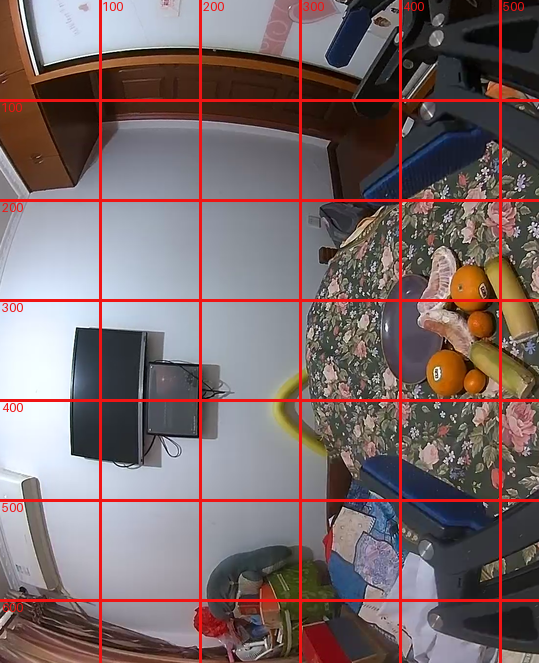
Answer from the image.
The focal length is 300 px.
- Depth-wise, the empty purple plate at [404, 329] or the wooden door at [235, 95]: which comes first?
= empty purple plate
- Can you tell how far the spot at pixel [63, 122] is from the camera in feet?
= 4
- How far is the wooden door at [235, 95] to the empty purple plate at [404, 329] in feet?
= 7
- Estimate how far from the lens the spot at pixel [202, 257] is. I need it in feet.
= 6
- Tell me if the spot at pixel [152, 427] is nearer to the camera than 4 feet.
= Nope.
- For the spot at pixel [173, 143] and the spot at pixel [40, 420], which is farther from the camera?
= spot at pixel [173, 143]
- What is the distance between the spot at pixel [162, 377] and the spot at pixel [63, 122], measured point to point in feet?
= 6
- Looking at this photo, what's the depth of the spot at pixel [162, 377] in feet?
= 5
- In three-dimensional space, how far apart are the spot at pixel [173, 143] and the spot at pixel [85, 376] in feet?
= 6
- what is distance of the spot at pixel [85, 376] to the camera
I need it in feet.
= 5
